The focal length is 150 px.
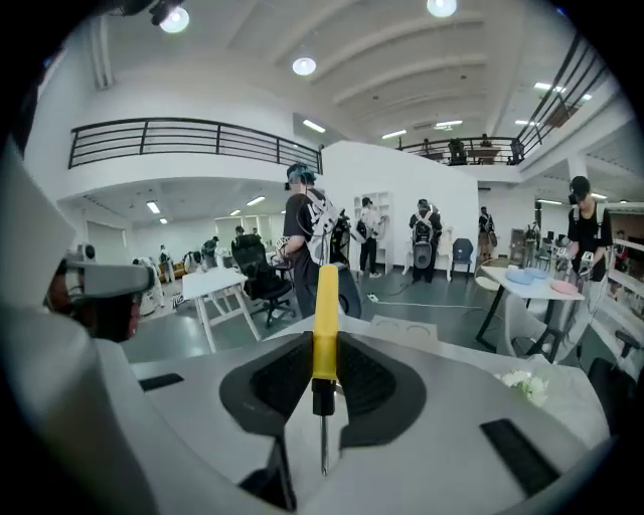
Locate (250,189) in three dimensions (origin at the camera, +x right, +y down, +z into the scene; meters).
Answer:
(-1.859, -1.719, 3.414)

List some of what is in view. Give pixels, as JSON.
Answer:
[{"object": "screwdriver", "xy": [325, 312]}]

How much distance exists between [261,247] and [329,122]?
540.2 cm

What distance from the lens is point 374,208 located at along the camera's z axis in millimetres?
3526

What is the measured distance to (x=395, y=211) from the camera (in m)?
3.28

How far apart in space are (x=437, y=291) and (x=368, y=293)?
1.21 metres

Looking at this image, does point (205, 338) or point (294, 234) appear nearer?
point (294, 234)

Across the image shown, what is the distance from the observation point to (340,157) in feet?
12.33

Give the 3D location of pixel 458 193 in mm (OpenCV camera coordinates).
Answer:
(2784, -1333, 2398)

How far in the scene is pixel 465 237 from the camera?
2481mm

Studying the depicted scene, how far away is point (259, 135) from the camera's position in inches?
113.56

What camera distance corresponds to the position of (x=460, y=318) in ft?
4.83

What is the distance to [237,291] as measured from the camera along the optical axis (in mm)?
1310

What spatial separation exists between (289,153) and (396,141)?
19.412 ft

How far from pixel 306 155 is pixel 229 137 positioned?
2178 mm

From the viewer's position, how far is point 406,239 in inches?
129.58

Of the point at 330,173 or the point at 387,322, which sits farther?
the point at 330,173

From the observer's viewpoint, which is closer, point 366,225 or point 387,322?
point 387,322
